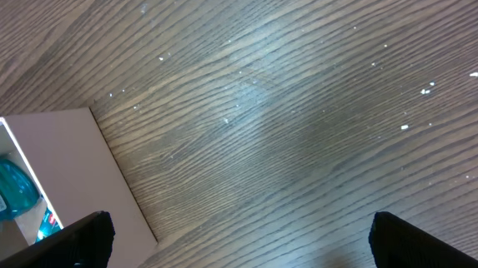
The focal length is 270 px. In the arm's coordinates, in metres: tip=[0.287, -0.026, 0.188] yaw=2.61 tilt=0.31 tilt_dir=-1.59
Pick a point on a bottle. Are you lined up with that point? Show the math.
Bottle: at (5, 192)
Where the gripper would land: (268, 131)
Error right in the picture ≈ -0.304 m
Error up in the picture ≈ -0.078 m
Picture right, in the arm's axes = (cos(yaw), sin(yaw)) = (cos(2.61), sin(2.61)) = (-0.862, 0.507)
Picture up, in the arm's axes = (-sin(yaw), cos(yaw)) = (-0.507, -0.862)
Move = error right × picture right + error up × picture up = -0.304 × (-0.862, 0.507) + (-0.078) × (-0.507, -0.862) = (0.302, -0.087) m
New position = tip + move = (0.287, -0.026) + (0.302, -0.087) = (0.589, -0.113) m
Length of the move = √(0.302² + (-0.087)²) = 0.314 m
Lined up (within 0.02 m)? 0.314 ≥ 0.02, so no
